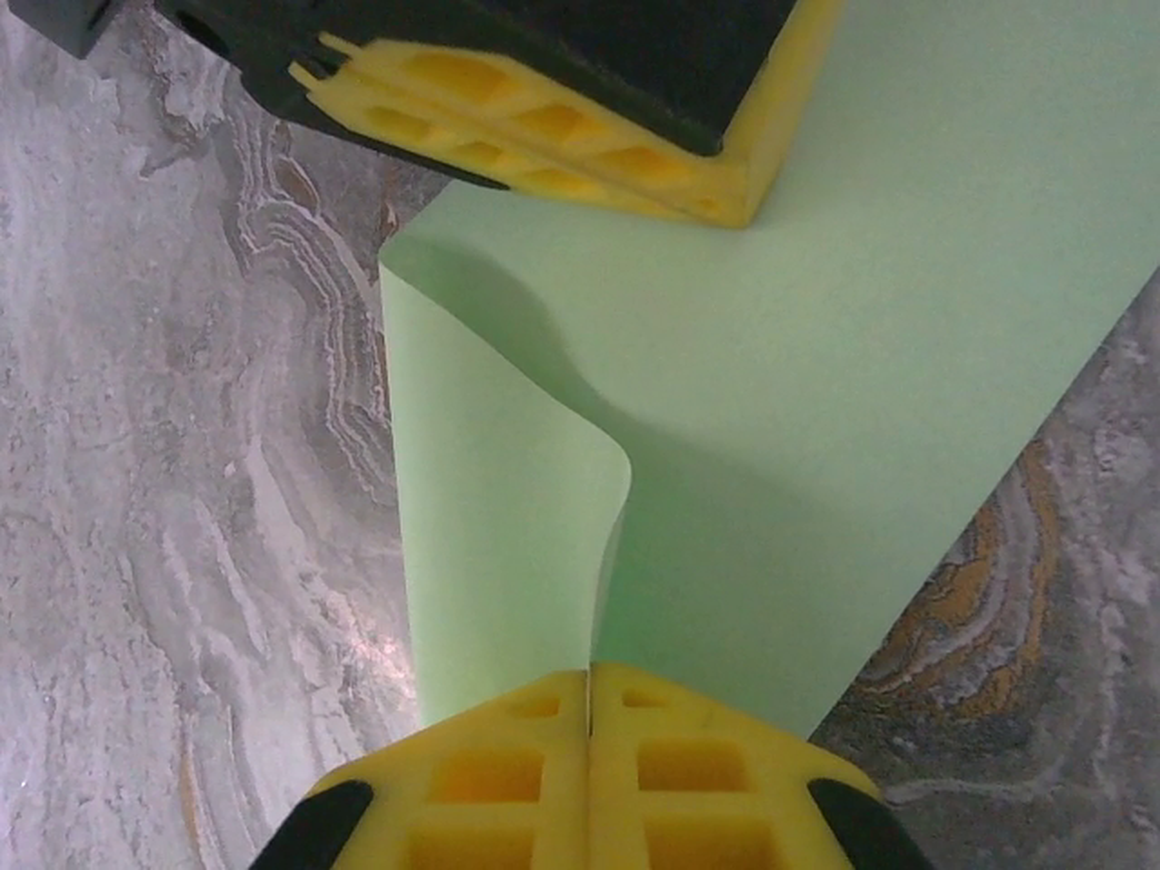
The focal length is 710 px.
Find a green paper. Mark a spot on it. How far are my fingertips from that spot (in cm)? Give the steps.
Where the fingertips would meet: pixel (590, 703), depth ≈ 9.3 cm
Green paper: pixel (816, 381), depth ≈ 10.1 cm
Forward = object depth − fingertip depth = 10.1 − 9.3 = 0.8 cm
Right of the fingertips ≈ 3.2 cm
Down from the fingertips ≈ -4.3 cm
Distance = √(forward² + right² + down²) = √(0.8² + 3.2² + (-4.3)²) = 5.4 cm
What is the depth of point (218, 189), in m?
0.146
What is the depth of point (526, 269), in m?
0.118
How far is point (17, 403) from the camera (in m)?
0.155
